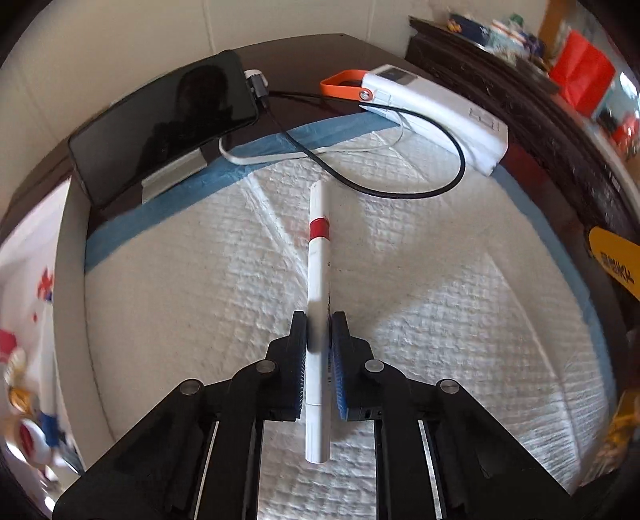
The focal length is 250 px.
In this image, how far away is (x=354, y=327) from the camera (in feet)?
0.414

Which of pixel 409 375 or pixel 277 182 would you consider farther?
pixel 277 182

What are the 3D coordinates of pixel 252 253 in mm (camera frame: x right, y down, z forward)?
(-38, -5, 142)

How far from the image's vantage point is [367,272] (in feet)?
0.458

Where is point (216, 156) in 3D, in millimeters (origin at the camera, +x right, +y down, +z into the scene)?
(-79, -83, 170)

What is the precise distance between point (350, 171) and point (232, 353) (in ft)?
0.473

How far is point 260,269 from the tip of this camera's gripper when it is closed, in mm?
45

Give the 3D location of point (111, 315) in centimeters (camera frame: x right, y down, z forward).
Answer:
(-13.9, 3.6, 12.0)

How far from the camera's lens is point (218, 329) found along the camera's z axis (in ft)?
0.403

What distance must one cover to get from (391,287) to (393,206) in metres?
0.059

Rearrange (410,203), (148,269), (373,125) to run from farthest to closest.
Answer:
(373,125)
(410,203)
(148,269)

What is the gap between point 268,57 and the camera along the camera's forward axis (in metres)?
0.283

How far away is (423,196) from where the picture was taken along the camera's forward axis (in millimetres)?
152

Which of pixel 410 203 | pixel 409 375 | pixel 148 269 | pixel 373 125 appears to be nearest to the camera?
pixel 409 375

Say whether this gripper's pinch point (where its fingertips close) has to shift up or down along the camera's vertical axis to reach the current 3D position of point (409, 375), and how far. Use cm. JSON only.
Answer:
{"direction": "down", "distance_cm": 2.6}

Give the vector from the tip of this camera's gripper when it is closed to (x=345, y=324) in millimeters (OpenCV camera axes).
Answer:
(13, -7, -24)

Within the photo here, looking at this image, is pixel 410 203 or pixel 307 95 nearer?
pixel 410 203

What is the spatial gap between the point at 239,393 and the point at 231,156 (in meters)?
0.161

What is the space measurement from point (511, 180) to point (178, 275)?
306 millimetres

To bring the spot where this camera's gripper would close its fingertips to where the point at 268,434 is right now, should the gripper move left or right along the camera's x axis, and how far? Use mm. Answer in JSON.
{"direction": "left", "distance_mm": 24}

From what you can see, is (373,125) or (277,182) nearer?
(277,182)

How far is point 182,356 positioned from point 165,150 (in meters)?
0.150

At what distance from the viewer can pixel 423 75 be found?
11.01 inches

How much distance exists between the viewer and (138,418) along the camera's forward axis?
0.095 metres

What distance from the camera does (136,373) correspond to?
107mm

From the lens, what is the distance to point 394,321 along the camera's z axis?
12.8 cm

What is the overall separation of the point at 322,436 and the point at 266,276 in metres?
0.090
